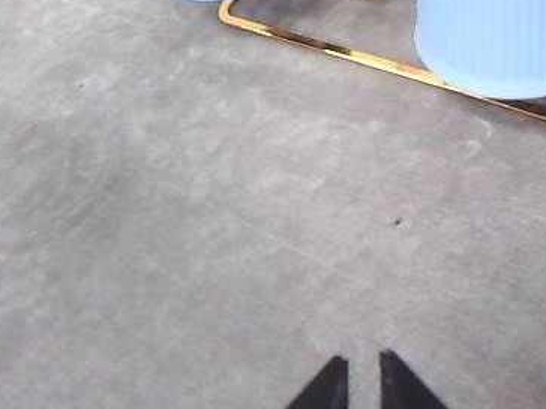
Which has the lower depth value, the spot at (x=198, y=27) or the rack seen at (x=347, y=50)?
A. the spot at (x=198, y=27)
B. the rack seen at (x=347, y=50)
B.
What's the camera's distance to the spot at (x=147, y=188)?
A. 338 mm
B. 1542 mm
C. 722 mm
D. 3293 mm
A.
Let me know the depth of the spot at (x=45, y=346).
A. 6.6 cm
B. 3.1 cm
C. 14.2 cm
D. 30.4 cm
D.
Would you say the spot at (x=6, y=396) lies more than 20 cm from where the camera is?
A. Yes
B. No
A.
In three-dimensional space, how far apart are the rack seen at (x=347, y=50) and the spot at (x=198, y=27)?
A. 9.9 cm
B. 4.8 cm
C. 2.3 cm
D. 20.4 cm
A.
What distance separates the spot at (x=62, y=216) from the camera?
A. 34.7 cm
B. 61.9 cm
A.
